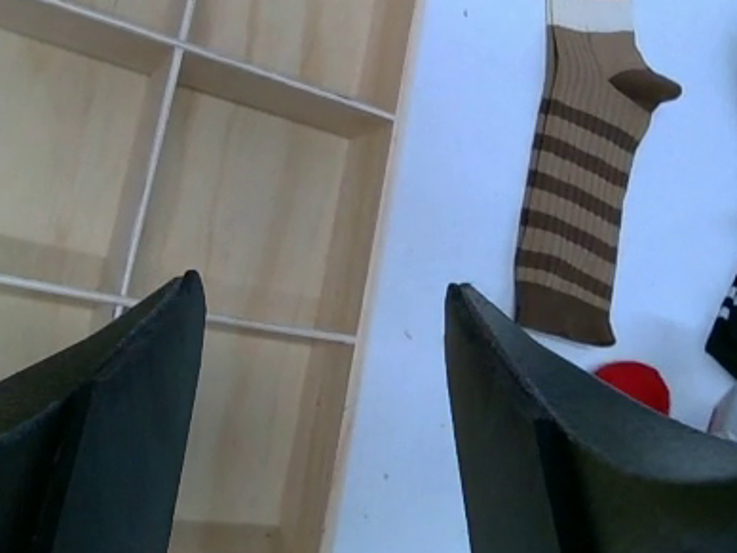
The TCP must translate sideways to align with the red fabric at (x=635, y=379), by 18.8 centimeters to the right.
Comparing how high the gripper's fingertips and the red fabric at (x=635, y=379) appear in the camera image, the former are higher.
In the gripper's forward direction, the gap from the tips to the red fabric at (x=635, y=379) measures 14.2 centimeters.
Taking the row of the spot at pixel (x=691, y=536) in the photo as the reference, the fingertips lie above it.
